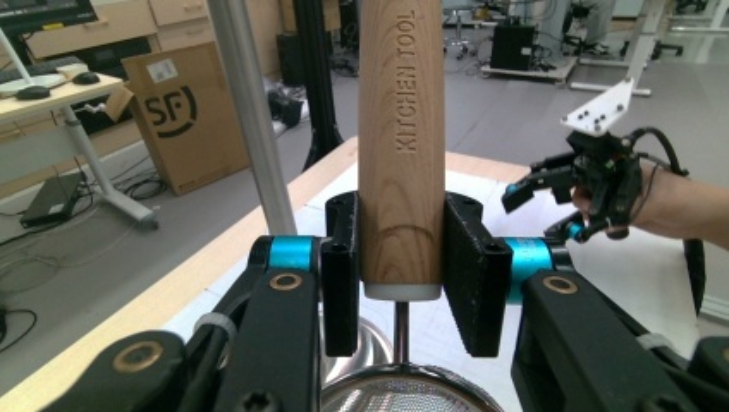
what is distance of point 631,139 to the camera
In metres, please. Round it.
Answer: 0.36 m
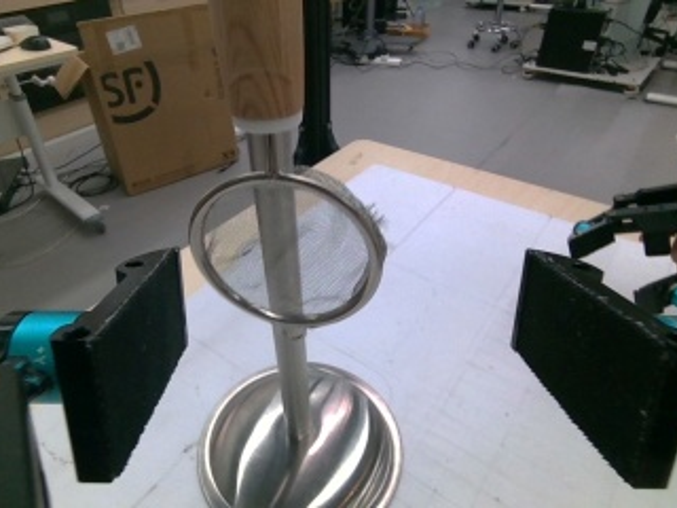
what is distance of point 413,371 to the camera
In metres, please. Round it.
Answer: 0.40 m
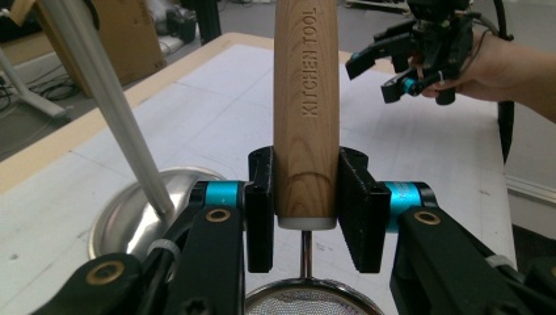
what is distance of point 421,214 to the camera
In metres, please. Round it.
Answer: 0.06 m
